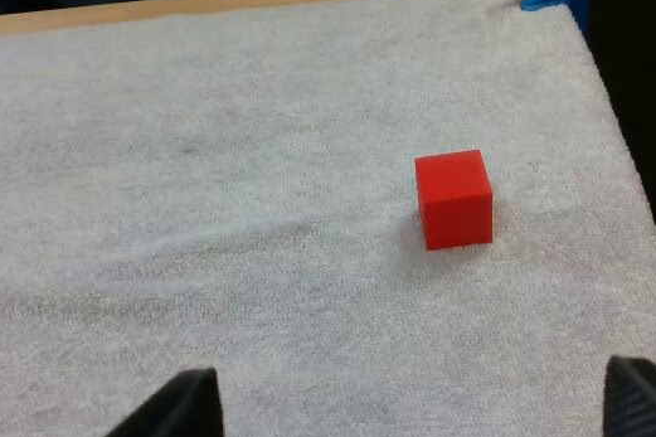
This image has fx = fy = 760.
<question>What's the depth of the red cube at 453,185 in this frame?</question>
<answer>43.2 centimeters</answer>
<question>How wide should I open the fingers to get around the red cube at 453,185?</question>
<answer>4.0 centimeters</answer>
